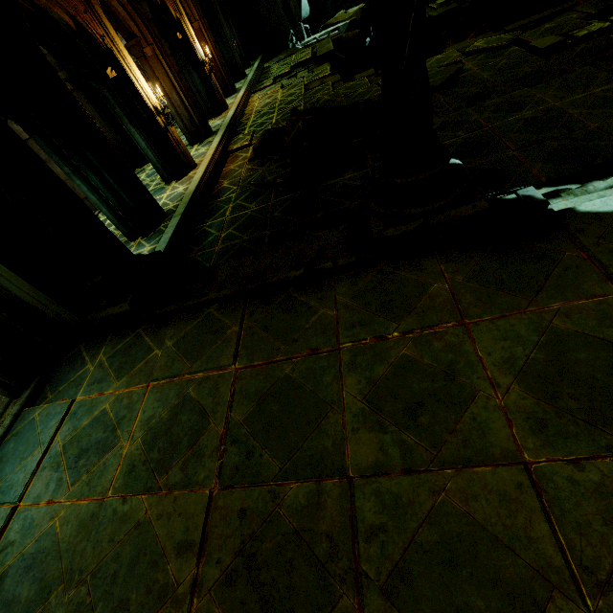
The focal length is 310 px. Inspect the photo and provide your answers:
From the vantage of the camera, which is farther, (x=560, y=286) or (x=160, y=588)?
(x=560, y=286)

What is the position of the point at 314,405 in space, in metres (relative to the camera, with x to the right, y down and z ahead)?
(0.07, 0.85, 2.63)

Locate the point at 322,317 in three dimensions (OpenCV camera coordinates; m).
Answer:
(0.17, 0.12, 3.21)

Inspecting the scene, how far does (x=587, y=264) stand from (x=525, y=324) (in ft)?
2.63

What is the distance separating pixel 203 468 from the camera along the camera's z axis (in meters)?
2.58

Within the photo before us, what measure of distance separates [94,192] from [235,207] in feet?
9.94

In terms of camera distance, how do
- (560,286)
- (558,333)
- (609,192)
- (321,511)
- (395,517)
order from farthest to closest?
1. (609,192)
2. (560,286)
3. (558,333)
4. (321,511)
5. (395,517)

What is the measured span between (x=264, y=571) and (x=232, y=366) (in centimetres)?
170

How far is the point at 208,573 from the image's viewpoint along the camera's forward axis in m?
2.08

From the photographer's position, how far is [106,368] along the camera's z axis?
3916 mm

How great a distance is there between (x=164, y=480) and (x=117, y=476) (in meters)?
0.56

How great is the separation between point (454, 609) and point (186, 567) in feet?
5.58

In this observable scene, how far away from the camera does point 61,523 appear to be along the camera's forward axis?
271 cm

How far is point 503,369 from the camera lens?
227cm

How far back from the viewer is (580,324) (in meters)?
2.28

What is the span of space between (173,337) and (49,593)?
2.34 m

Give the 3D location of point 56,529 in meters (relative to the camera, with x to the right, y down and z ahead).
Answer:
(-2.20, 1.96, 2.70)

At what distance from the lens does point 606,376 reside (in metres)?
2.02

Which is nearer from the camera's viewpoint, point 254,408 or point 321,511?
point 321,511

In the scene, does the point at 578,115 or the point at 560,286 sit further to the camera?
the point at 578,115

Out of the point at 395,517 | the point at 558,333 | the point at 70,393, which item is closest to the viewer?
the point at 395,517

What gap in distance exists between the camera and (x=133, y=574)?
2.21 m

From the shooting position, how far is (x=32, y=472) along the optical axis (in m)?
3.17
